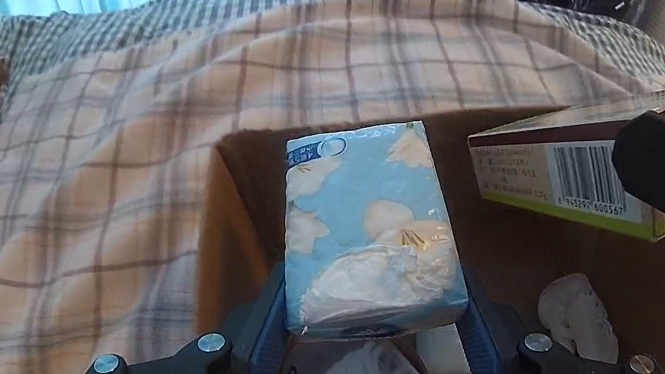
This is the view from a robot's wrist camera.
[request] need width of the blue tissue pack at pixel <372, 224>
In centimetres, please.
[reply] I'd say 4.8 centimetres.
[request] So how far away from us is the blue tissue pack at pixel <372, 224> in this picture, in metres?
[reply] 0.106 metres, roughly.
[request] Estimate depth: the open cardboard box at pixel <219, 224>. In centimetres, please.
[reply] The open cardboard box at pixel <219, 224> sits about 14.9 centimetres away.
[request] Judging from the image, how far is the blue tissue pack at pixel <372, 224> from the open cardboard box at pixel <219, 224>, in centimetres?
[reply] That's roughly 7.9 centimetres.
